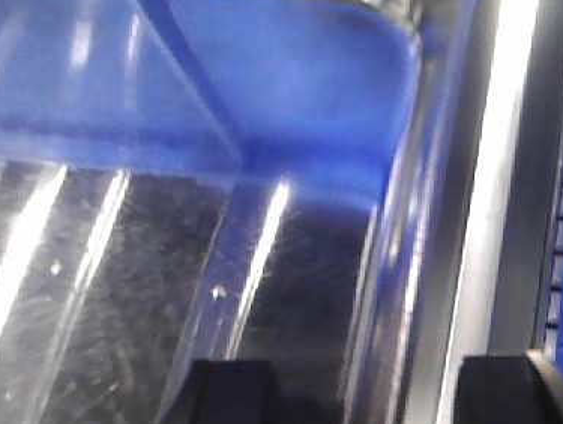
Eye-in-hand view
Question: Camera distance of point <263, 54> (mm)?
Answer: Roughly 200 mm

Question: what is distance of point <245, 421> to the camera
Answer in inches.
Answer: Roughly 4.1 in

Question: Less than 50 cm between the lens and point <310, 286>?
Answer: Yes

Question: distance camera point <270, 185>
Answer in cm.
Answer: Roughly 27.9 cm

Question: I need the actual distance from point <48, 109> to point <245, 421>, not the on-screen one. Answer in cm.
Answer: Roughly 18.3 cm

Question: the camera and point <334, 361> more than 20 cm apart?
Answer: Yes

